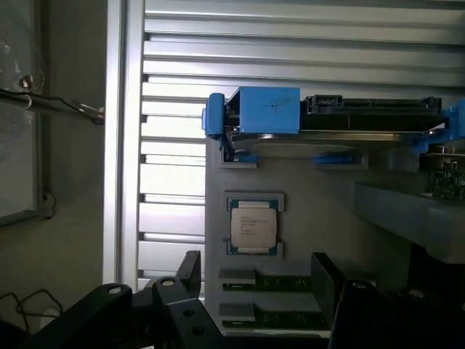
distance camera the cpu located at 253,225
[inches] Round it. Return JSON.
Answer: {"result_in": 11}
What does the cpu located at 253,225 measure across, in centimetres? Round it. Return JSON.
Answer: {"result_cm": 4}
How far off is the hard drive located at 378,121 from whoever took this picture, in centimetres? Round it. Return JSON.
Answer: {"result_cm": 13}
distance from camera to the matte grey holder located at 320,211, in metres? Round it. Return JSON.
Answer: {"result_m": 0.28}
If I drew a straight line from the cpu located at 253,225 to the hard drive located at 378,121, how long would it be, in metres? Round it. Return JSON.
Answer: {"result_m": 0.16}
